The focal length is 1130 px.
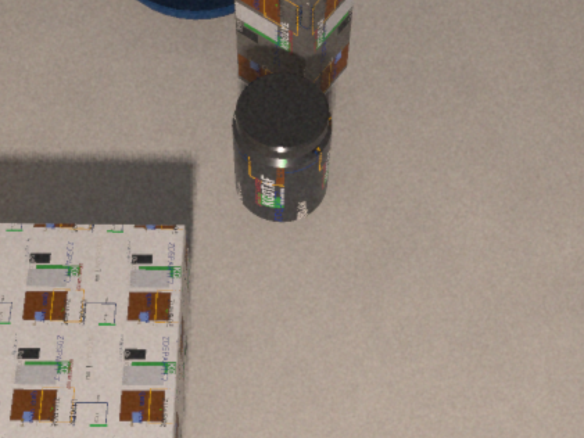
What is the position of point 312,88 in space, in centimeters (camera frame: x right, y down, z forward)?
(1.6, -10.0, 86.7)

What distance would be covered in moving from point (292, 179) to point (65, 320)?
0.659 feet

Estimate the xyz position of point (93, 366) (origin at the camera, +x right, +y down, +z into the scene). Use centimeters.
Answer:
(-14.0, 10.5, 80.5)

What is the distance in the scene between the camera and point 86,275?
838 mm

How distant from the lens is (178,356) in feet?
2.68

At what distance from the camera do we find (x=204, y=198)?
3.125ft

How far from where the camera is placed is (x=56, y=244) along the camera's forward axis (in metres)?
0.85

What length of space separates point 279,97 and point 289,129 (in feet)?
0.10

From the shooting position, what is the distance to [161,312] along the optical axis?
2.707 ft

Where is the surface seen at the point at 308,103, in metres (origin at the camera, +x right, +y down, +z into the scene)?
(0.013, -0.088, 0.861)

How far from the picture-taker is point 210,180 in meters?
0.96

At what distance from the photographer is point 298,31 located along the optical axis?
884 millimetres

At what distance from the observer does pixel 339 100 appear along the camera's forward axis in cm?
100.0

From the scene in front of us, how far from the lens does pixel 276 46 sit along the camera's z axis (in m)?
0.92
